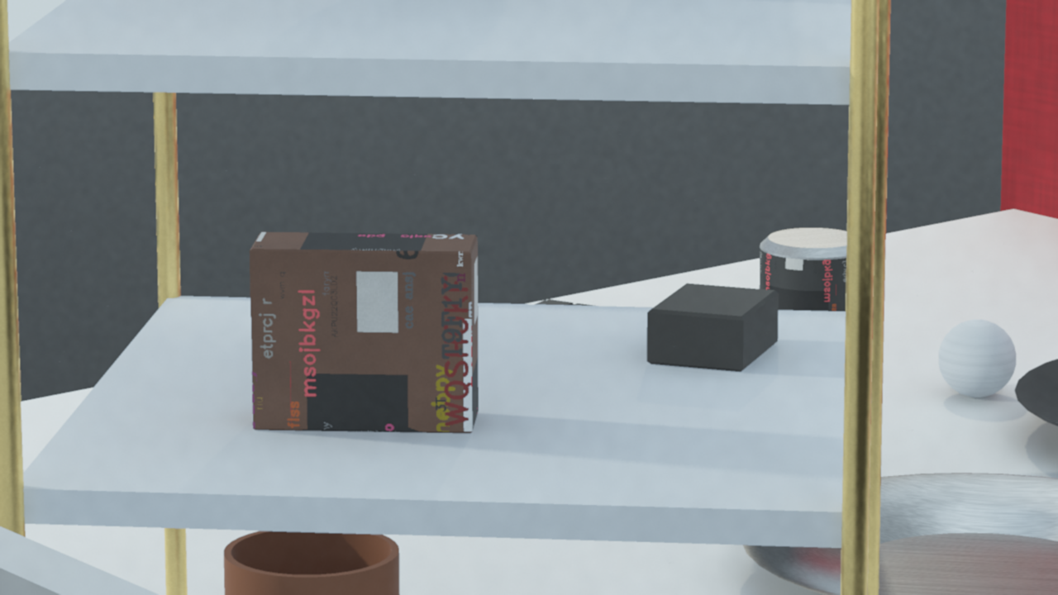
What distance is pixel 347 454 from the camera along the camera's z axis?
143.6 cm

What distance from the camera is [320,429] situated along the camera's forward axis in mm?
1466

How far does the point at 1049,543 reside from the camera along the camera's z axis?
188.7 cm

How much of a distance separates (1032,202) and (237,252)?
2980mm

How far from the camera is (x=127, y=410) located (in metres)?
1.496

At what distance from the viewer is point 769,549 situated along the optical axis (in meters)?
1.835

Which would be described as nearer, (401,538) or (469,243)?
(469,243)

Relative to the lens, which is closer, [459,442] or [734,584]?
[459,442]

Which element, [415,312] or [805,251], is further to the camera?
[805,251]

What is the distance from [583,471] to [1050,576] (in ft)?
1.583

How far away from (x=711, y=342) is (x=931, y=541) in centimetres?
37.4

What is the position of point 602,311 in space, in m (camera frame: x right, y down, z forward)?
(0.031, 0.006, 1.647)

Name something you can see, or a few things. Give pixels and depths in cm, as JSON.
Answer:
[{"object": "box", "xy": [364, 332], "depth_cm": 145.6}, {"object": "block", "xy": [712, 327], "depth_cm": 154.8}]

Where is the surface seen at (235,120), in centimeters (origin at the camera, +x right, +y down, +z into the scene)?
(-48.0, -29.0, 644.1)

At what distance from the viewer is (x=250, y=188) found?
592.4 centimetres

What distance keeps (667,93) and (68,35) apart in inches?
8.60

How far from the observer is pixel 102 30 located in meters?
1.399

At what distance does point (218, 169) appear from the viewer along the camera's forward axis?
6.055 m
